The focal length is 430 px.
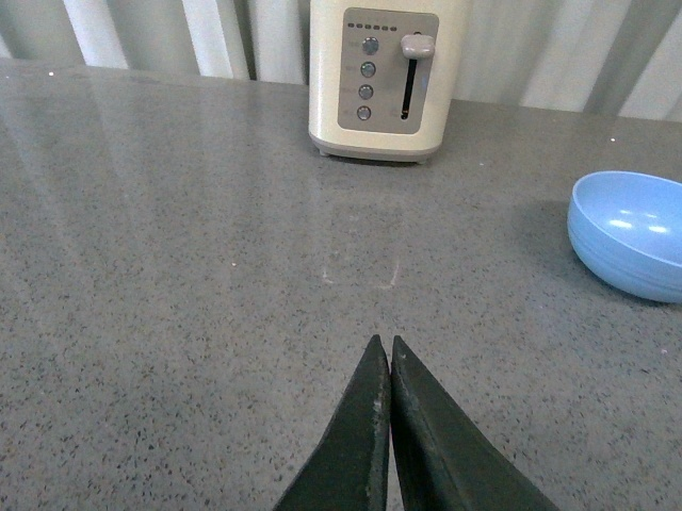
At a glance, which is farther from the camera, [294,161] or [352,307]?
[294,161]

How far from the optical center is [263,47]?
67.4cm

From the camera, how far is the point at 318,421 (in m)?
0.249

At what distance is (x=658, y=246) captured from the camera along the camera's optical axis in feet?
1.243

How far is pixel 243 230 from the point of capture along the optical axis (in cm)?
37.5

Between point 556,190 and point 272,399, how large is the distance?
0.383 m

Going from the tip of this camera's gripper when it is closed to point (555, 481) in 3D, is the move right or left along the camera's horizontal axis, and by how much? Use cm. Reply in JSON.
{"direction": "right", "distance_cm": 11.0}

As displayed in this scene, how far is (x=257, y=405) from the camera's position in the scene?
254mm

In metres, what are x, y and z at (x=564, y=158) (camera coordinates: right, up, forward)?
(0.283, 0.131, 0.534)

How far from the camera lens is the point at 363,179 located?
0.462m

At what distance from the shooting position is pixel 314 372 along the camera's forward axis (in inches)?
10.71

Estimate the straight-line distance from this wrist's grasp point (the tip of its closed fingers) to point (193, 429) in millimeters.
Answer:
183

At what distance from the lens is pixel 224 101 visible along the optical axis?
2.060 ft

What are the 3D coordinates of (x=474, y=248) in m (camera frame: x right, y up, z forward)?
(0.118, 0.011, 0.374)

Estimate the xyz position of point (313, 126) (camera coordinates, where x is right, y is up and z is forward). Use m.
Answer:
(-0.030, 0.151, 0.474)

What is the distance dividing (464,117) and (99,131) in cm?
50.0

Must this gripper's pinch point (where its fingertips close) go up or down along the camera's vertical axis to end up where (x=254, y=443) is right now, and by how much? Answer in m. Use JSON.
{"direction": "down", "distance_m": 0.081}

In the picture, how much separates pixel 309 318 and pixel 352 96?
25.6 cm

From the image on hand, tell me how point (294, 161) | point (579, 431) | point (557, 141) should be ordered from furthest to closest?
point (557, 141)
point (294, 161)
point (579, 431)

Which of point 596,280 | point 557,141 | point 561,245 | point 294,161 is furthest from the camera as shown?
point 557,141

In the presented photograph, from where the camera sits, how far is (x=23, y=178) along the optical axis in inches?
16.68

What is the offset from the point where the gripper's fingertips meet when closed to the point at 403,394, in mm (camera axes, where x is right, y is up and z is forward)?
(3, -3, -22)

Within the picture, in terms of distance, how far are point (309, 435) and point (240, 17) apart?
2.192ft

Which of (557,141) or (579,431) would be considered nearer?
(579,431)

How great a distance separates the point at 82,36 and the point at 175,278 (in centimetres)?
59.8

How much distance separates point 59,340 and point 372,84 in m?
0.354

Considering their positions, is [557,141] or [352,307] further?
[557,141]
